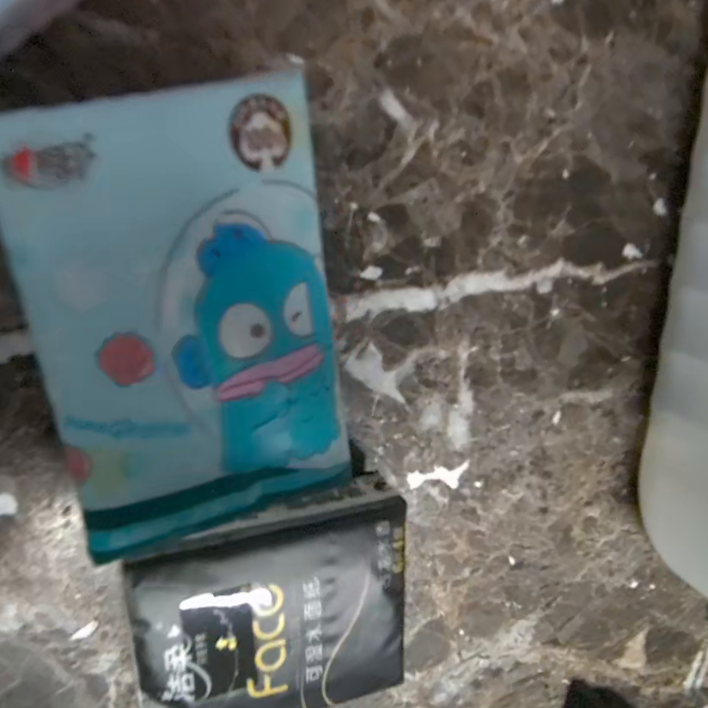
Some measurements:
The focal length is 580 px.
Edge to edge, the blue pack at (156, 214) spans 1.9 in.
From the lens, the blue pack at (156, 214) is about 3.5 in away.
